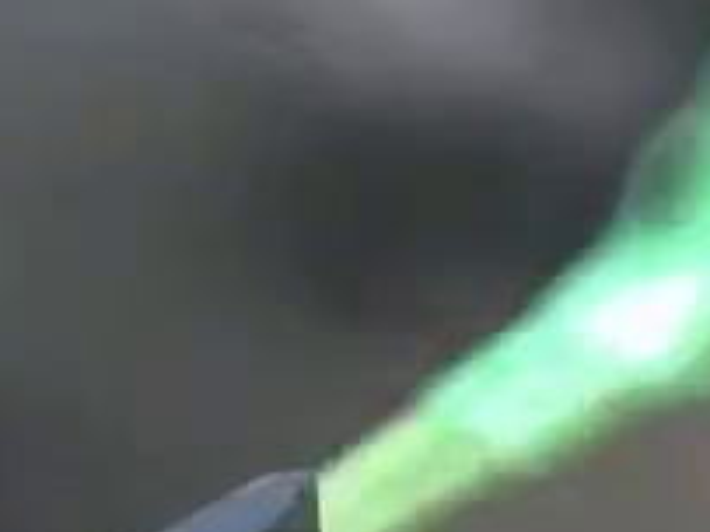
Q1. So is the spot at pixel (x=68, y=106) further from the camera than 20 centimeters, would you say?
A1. No

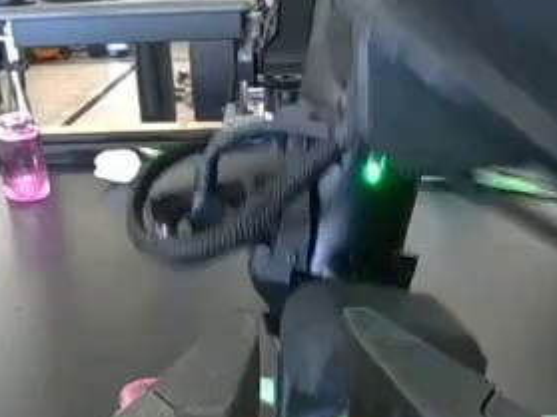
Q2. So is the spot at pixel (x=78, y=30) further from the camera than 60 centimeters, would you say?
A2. Yes

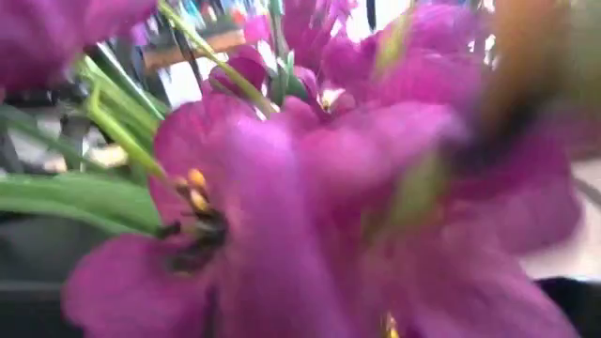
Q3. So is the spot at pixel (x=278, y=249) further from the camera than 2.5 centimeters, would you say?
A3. Yes

